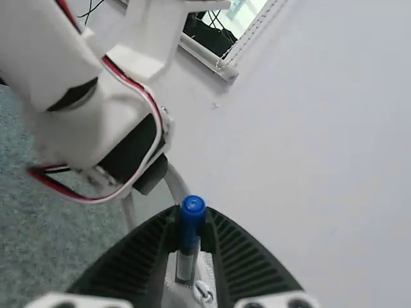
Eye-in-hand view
Which is farther from the spot the photo was taken from, the spot at (125,125) or the spot at (350,123)? Answer in a sentence.
Answer: Comparing the spot at (350,123) and the spot at (125,125), the more distant object is the spot at (350,123).
Tell me which of the spot at (333,275) and the spot at (347,67) sits nearer to the lens. Answer in a sentence.
Answer: Of the spot at (333,275) and the spot at (347,67), nearest the camera position is the spot at (333,275).
How far back from the lens is the spot at (345,192)? Answer in a sentence.
Answer: The estimated depth of the spot at (345,192) from the camera is 0.449m.
Which is farther from the spot the photo was taken from, the spot at (313,248) or the spot at (181,110)? Answer in a sentence.
Answer: Between the spot at (181,110) and the spot at (313,248), the one that lies farther from the camera is the spot at (181,110).
Quick check: how far is the spot at (125,125) from the spot at (350,123)? Answer in a sentence.
Answer: The distance separating the spot at (125,125) and the spot at (350,123) is roughly 0.417m.
